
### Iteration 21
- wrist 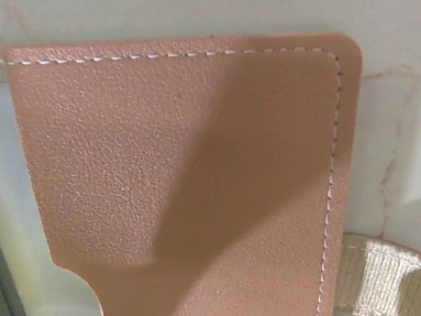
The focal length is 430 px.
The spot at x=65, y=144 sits 7.8cm from the camera.
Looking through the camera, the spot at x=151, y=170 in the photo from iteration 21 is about 7.9cm away.

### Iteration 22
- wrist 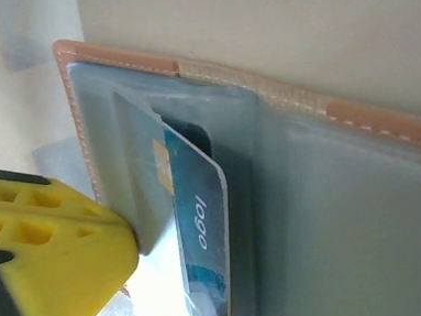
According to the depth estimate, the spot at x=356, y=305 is 8.5cm from the camera.

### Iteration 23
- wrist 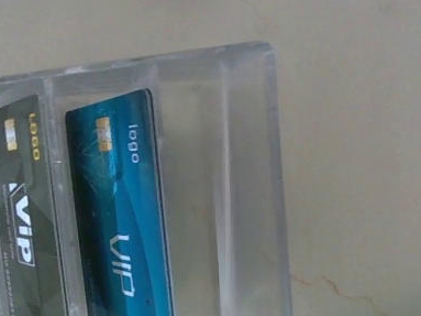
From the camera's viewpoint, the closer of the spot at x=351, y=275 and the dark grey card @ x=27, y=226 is the dark grey card @ x=27, y=226.
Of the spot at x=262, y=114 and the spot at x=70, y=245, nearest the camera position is the spot at x=70, y=245.
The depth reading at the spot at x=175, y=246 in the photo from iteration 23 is 18.1cm.

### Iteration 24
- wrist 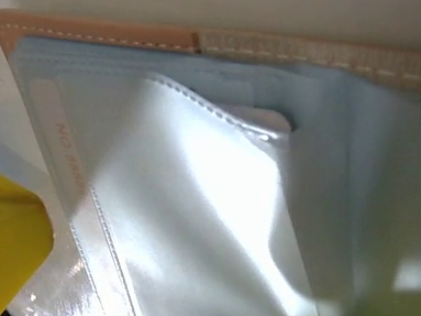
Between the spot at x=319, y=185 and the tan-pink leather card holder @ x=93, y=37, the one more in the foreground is the spot at x=319, y=185.
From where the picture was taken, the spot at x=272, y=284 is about 8.3cm away.
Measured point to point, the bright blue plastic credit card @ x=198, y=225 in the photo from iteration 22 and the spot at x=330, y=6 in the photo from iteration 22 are 5.0cm apart.
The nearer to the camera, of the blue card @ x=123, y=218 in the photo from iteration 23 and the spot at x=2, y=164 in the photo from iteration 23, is the blue card @ x=123, y=218 in the photo from iteration 23.
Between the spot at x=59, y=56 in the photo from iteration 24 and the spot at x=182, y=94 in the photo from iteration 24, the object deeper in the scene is the spot at x=59, y=56 in the photo from iteration 24.
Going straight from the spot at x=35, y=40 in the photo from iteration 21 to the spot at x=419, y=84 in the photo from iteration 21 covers 6.7cm.
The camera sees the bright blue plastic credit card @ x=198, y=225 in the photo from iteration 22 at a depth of 9.2cm.
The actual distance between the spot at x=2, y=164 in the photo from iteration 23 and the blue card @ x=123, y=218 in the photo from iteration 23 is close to 6.3cm.
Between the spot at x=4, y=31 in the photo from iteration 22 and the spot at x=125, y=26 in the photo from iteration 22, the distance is 10.2cm.
